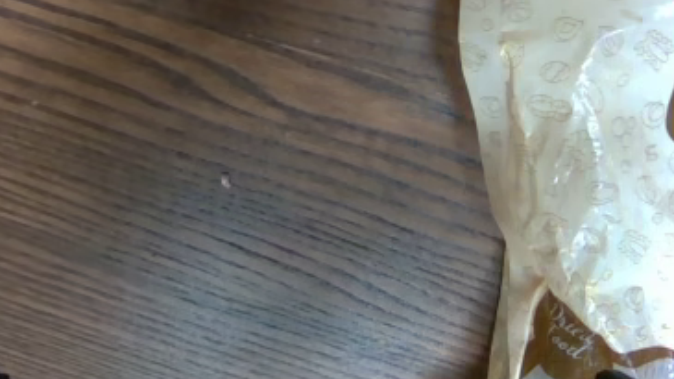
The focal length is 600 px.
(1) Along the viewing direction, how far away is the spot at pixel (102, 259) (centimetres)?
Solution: 17.6 cm
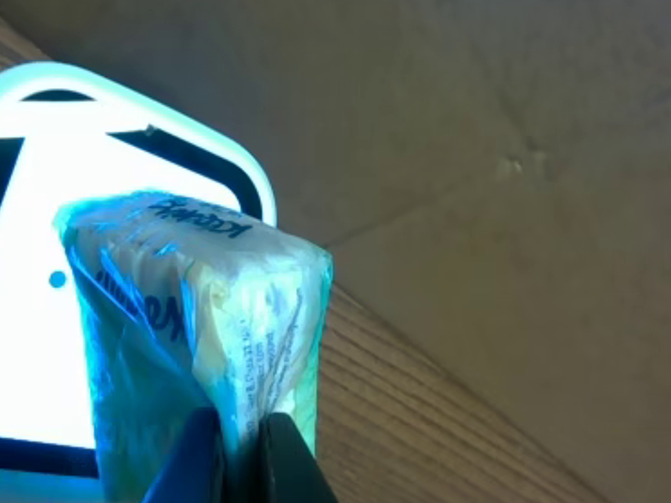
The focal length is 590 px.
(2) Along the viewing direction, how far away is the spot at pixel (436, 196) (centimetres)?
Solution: 25.0 cm
